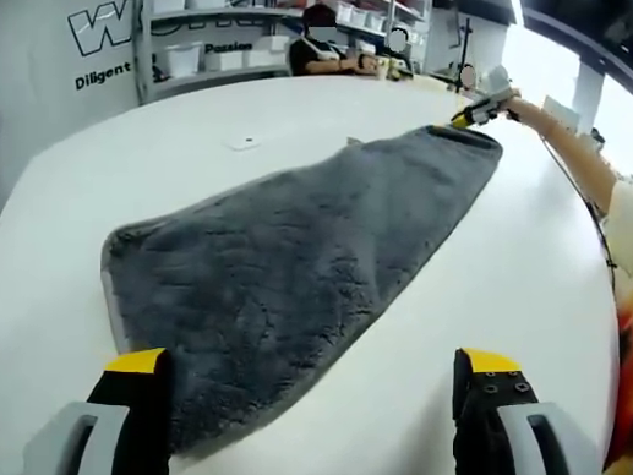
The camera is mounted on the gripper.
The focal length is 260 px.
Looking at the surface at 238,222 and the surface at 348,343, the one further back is the surface at 238,222.
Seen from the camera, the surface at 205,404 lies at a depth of 3.7 inches.
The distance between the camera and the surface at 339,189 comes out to 9.8 inches.
